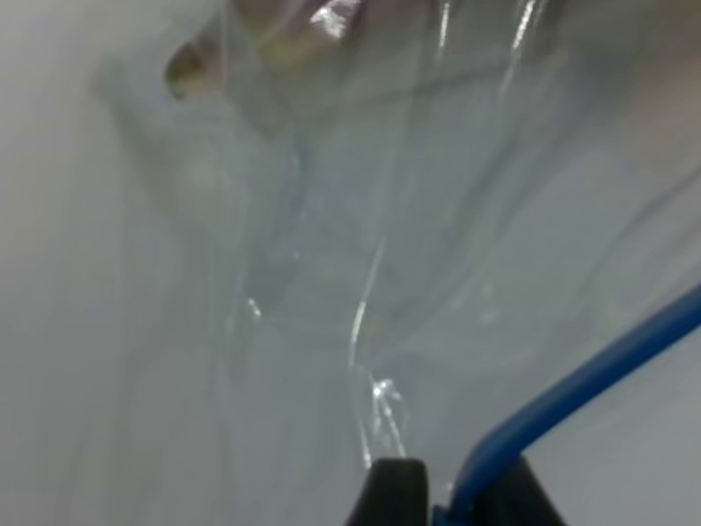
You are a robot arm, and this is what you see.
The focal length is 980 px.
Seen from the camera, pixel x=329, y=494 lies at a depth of 22.0 cm.
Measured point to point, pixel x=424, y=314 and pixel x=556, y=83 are 6.7 cm apart.
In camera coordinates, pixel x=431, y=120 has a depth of 24.9 cm.
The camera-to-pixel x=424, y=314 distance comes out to 23.9 cm.
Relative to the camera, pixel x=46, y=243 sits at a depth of 25.4 cm.
